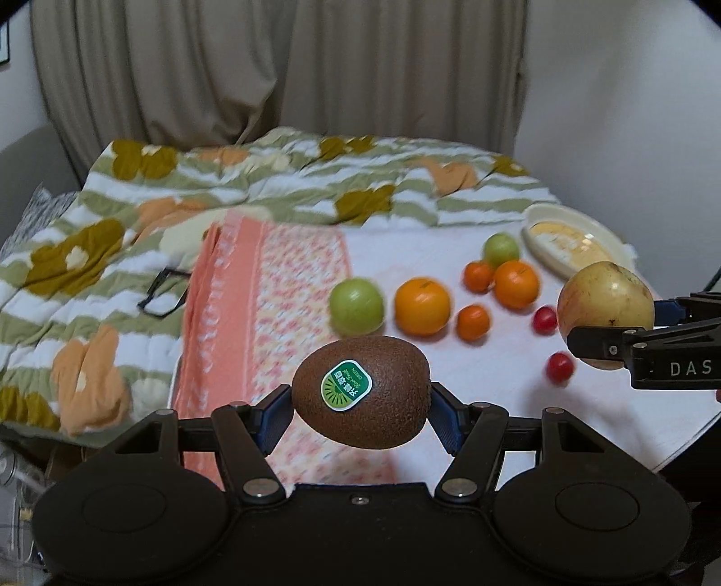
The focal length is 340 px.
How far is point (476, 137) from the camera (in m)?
1.466
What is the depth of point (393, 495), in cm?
6.1
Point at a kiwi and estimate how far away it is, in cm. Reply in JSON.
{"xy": [361, 391], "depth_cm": 12.8}
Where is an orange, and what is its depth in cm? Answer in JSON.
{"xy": [424, 302], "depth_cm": 30.9}
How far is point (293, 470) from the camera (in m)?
0.238
